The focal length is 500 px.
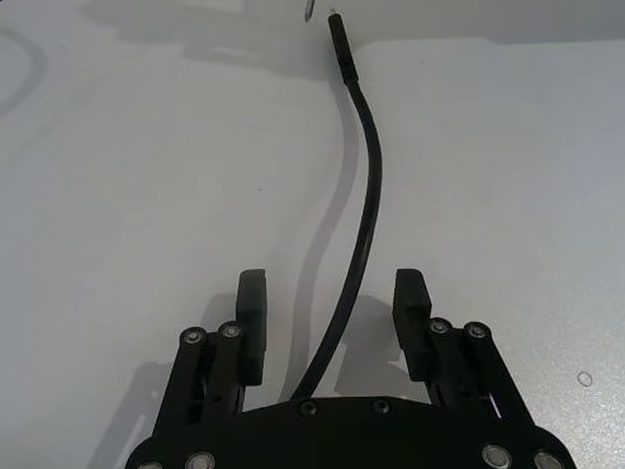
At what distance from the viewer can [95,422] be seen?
165 mm

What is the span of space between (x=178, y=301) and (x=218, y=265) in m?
0.021

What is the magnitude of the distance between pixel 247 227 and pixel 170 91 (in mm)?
84

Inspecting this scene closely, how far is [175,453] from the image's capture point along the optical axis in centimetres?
10.5

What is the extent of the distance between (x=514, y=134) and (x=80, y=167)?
7.70 inches

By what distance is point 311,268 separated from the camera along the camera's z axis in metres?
0.197

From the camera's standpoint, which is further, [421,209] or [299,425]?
[421,209]

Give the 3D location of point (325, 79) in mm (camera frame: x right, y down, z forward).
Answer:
(6, -75, 246)

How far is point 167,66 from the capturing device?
0.247m

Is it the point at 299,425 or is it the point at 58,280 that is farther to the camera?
the point at 58,280

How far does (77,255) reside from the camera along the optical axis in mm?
196

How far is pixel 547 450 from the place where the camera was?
10.5 cm

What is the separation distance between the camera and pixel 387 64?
253 mm

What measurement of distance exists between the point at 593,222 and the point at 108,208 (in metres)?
0.204

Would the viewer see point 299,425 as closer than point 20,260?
Yes

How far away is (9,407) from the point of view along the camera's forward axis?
16.6cm

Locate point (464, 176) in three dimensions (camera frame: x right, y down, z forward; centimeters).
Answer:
(6.7, -2.5, 22.0)

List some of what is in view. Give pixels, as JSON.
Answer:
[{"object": "small dark plug", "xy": [344, 46]}, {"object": "data cable", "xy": [375, 179]}]
